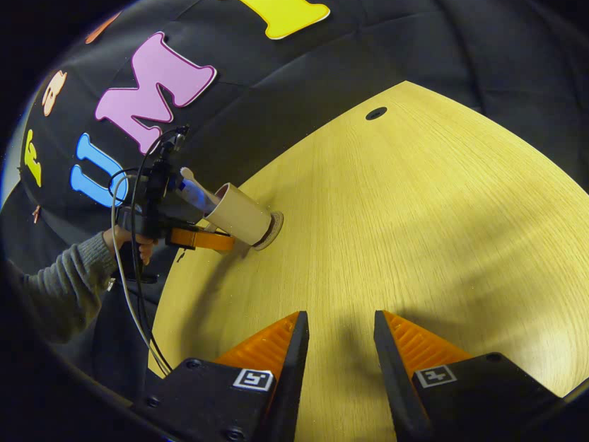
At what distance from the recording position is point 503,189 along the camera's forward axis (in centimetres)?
14.4

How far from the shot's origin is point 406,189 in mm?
241

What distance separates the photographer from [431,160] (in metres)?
0.237

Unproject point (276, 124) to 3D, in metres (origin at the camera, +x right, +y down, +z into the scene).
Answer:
(-0.059, -0.302, 0.582)

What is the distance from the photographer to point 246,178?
29.07 inches

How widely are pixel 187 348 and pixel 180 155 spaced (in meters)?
0.592

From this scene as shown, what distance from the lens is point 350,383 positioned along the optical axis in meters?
0.143

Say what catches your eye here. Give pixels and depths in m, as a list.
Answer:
- desktop (427, 239): 0.184 m
- coaster (272, 230): 0.391 m

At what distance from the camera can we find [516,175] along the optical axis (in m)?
0.138

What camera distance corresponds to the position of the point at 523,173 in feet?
0.430

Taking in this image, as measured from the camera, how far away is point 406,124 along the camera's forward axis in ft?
1.062

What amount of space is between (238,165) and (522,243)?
71.1 cm

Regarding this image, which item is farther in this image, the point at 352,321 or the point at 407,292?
the point at 352,321

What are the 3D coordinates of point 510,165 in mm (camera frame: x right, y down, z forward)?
(216, -65, 147)

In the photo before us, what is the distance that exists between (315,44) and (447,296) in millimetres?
608

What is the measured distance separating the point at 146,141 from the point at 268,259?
0.569 m

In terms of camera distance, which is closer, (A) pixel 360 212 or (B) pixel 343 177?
(A) pixel 360 212

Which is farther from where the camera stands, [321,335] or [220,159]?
[220,159]
